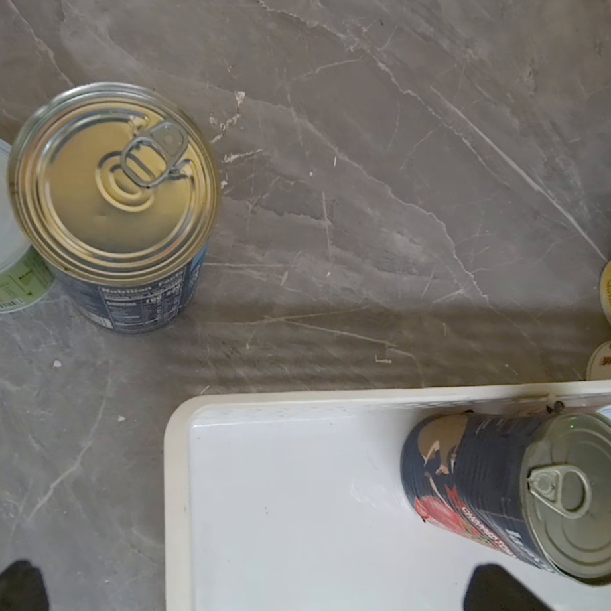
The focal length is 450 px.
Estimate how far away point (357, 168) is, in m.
0.34
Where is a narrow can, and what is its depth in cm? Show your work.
Position in the image: (114, 172)
Edge pixels: (45, 258), (206, 141)
Span in pixels = sqrt((206 - 45)^2 + (258 - 141)^2) = 199 px
True span ≈ 8.4 cm
Distance from the camera = focal length * true span / span in pixels = 450 * 8.4 / 199 = 19.0 cm
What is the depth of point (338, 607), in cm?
28.1
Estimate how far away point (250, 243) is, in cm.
31.4
